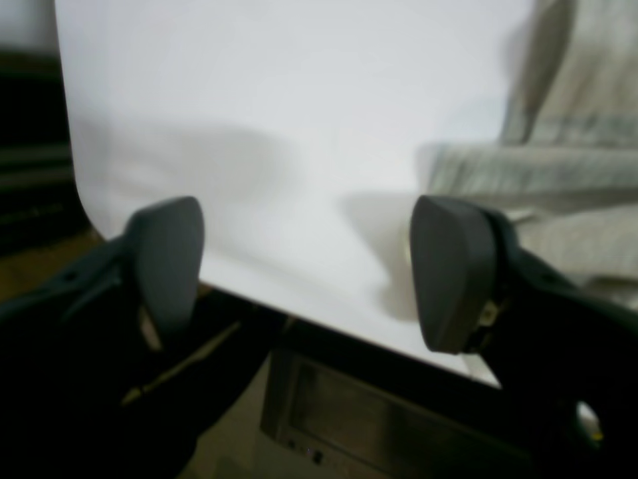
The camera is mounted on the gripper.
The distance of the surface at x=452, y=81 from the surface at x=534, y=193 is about 0.056 m.
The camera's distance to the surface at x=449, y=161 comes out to 0.156 m.
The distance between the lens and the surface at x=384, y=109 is 0.161 m.
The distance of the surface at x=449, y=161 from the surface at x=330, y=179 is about 0.056 m.
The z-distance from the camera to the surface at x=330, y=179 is 0.181 m.
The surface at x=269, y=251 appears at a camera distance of 0.209 m.
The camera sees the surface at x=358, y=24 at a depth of 0.156 m.
